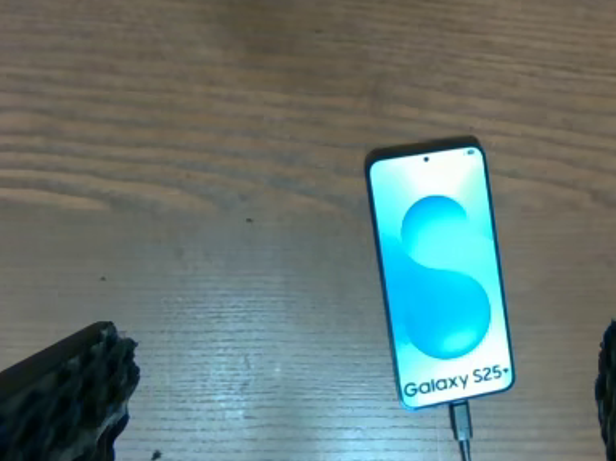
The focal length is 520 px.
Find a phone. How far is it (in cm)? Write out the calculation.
Position in the image: (436, 241)
Opposite edges: (422, 144), (458, 398)
Size in pixels = sqrt((458 - 422)^2 + (398 - 144)^2) = 257 px
Actual size ≈ 15.9 cm
Depth = focal length * actual size / size in pixels = 520 * 15.9 / 257 = 32.2 cm
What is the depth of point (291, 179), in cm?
31.5
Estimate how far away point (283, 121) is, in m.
0.315
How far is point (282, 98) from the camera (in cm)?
31.4
